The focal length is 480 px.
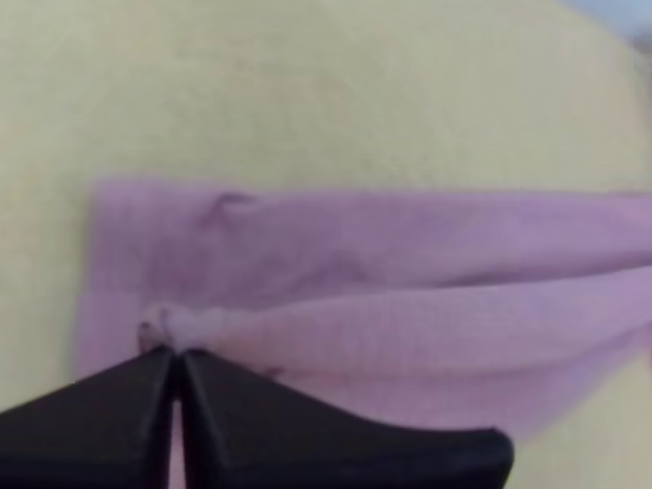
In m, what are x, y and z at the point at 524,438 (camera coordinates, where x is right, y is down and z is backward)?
(0.129, 0.113, -0.259)

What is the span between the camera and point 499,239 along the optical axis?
255 mm

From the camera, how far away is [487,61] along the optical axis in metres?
0.329

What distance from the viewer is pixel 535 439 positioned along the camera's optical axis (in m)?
0.267

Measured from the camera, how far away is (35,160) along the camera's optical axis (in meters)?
0.170

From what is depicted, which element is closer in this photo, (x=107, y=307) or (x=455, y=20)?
(x=107, y=307)

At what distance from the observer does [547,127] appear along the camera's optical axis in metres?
0.348

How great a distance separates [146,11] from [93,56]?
0.130 ft

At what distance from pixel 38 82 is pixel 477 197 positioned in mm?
239

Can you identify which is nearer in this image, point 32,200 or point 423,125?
point 32,200

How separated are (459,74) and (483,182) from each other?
7.7 cm

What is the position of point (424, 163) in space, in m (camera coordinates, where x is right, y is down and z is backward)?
(0.058, -0.045, -0.268)

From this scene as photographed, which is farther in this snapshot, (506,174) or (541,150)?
(541,150)

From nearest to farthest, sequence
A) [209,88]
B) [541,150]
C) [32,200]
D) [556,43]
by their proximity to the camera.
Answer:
[32,200] → [209,88] → [541,150] → [556,43]

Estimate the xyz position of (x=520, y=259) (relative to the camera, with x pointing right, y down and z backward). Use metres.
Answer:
(0.116, 0.009, -0.266)

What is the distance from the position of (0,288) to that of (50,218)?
0.035 meters

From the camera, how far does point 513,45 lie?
359 mm

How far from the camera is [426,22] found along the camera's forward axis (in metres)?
0.307

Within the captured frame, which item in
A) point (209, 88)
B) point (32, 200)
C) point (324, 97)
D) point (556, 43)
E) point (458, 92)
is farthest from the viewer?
point (556, 43)

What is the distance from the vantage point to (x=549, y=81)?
372 mm

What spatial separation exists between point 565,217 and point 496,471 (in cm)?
28.9

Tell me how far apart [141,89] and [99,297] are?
98 millimetres

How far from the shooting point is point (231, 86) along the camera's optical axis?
0.724ft
